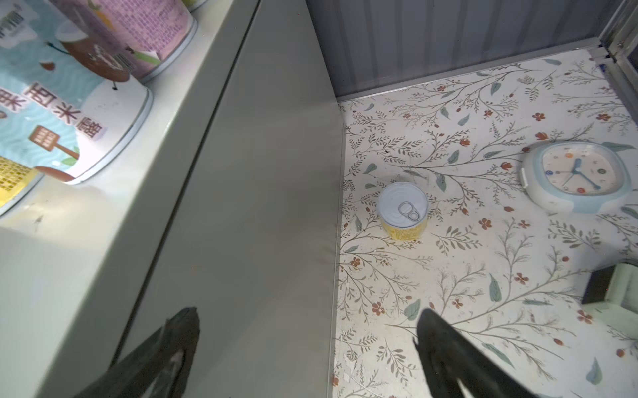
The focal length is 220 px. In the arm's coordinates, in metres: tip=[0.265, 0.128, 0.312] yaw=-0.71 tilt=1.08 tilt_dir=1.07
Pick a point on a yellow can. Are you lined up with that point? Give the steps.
Yellow can: pixel (403, 213)
Spot straight below the gripper: (381, 339)
Error right in the image ≈ 0.067 m
Error up in the image ≈ 0.152 m
Image right, in the arm's axes = (cos(yaw), sin(yaw)) = (cos(-0.71), sin(-0.71)) = (0.758, -0.652)
Image up, in the arm's axes = (-sin(yaw), cos(yaw)) = (0.652, 0.758)
Move = error right · image right + error up · image up = 0.067 · (0.758, -0.652) + 0.152 · (0.652, 0.758) = (0.150, 0.072) m
New position = tip + move = (0.265, 0.128) + (0.150, 0.072) = (0.415, 0.200) m
Length of the move = √(0.150² + 0.072²) = 0.166 m
Lined up (within 0.02 m)? 0.166 ≥ 0.02, so no
